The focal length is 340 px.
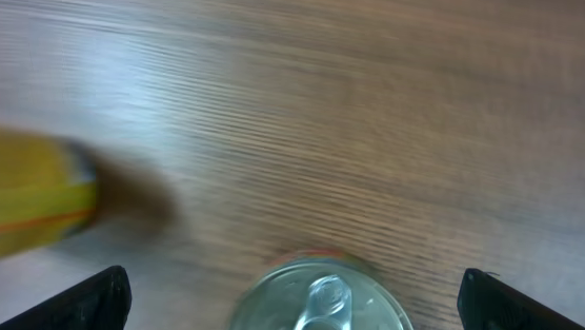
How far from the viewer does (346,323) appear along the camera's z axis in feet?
0.413

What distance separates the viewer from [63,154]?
15.8 cm

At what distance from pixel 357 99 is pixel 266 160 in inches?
2.08

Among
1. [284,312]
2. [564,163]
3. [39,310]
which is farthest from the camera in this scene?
[564,163]

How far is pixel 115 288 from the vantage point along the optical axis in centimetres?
8.8

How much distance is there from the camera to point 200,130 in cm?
17.0

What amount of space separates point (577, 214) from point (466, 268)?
2.21 inches

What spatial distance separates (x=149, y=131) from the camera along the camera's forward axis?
17.2 cm

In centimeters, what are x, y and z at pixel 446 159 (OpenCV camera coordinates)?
(7.3, -0.3, 16.0)

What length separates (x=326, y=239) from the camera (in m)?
0.163

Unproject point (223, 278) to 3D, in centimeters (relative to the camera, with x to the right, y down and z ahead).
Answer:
(-3.3, 5.5, 16.7)

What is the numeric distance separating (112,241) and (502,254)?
0.618ft

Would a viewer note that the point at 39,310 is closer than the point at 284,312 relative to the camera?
Yes

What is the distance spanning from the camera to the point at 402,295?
16.0 centimetres

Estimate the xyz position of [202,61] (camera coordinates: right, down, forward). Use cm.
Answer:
(-4.5, -5.2, 17.1)

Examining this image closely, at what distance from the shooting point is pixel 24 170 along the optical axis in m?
0.136

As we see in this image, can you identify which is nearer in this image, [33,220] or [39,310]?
[39,310]

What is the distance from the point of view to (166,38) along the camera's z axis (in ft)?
0.567

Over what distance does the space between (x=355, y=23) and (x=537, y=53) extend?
87 millimetres

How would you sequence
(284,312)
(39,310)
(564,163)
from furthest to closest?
(564,163)
(284,312)
(39,310)

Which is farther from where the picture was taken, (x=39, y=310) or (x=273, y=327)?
(x=273, y=327)

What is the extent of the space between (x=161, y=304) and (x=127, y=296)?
0.081 m

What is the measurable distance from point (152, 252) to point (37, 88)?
0.346 feet
